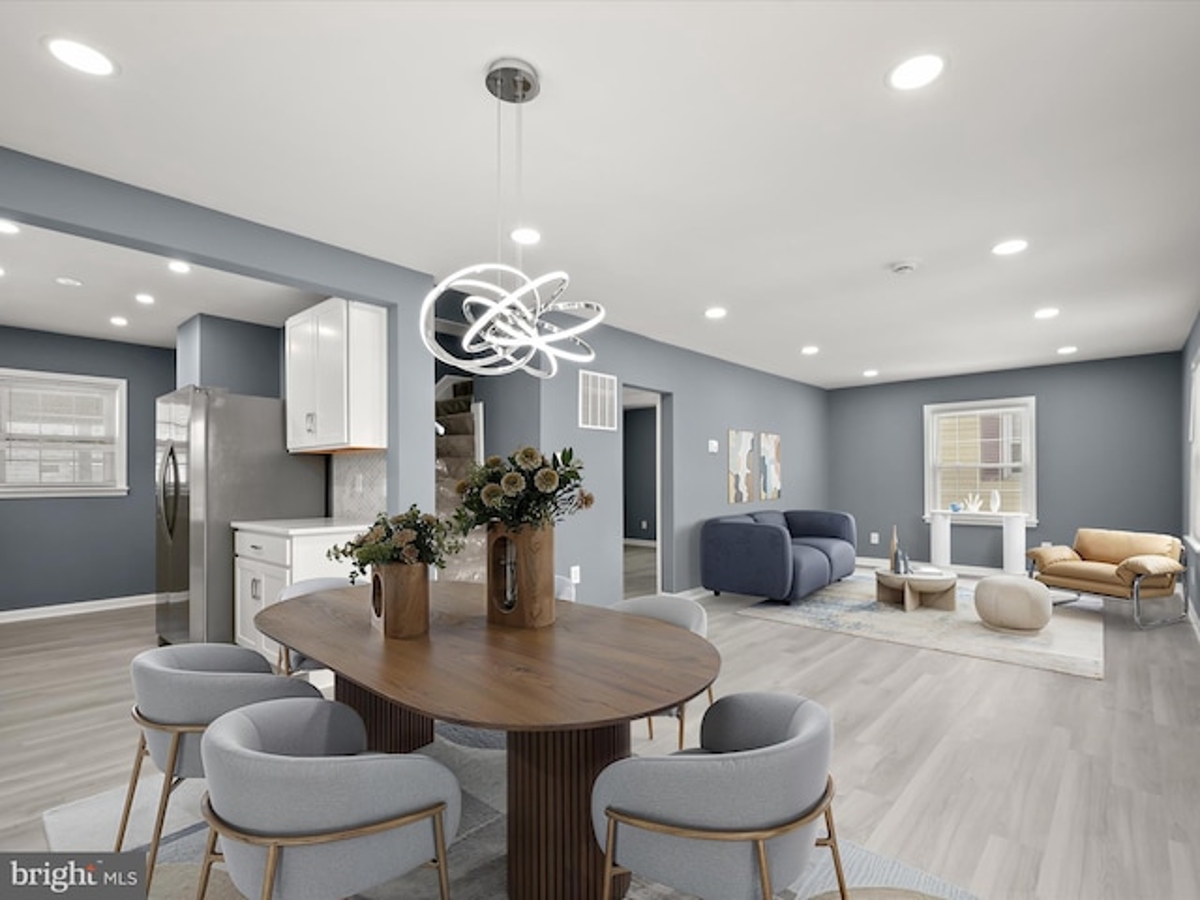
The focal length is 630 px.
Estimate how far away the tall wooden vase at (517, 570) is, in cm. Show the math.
Opposite edges: (523, 525), (523, 629)
Actual size: about 34.7 cm
Size in the image = 629 - 525 = 104 px
Distance from the camera = focal length * actual size / size in the image = 630 * 34.7 / 104 = 210.2 cm
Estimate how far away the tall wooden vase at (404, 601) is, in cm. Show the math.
Opposite edges: (400, 562), (400, 640)
Actual size: about 24.4 cm
Size in the image = 640 - 562 = 78 px
Distance from the camera = focal length * actual size / size in the image = 630 * 24.4 / 78 = 197.1 cm
